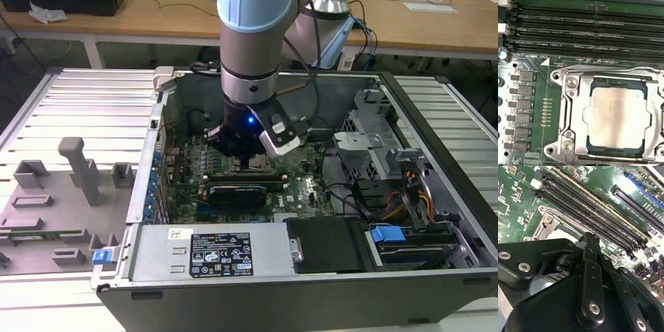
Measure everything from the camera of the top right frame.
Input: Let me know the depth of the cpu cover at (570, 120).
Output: 19.0 cm.
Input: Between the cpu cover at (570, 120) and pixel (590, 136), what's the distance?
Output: 1.9 cm.
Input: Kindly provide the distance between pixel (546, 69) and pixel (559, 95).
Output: 2.2 cm.
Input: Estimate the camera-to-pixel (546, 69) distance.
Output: 19.7 cm.
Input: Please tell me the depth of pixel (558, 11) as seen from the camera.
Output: 19.9 cm.
